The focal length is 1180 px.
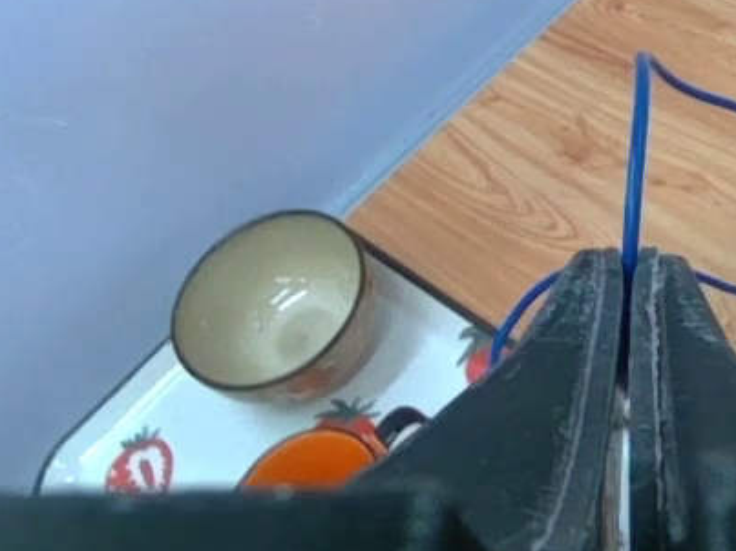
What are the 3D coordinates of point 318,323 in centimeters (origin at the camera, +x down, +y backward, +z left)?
(3.0, -81.1, 2.7)

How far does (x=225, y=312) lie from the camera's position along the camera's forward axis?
2.636ft

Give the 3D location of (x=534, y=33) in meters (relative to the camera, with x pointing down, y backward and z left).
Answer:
(-0.205, -0.980, -0.141)

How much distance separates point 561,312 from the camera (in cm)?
11.8

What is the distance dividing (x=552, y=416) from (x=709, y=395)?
13 millimetres

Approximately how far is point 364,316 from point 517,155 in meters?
0.18

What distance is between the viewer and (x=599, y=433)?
0.296 ft

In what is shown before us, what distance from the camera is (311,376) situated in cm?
74.7

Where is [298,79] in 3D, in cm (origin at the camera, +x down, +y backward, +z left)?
(-14.2, -86.9, 4.6)

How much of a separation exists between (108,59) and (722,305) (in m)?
0.41

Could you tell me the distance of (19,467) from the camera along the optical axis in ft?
2.96

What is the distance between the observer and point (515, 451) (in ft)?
0.28

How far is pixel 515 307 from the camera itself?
77.3 centimetres

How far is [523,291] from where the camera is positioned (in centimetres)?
77.7

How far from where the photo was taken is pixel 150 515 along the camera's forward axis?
1.46 inches
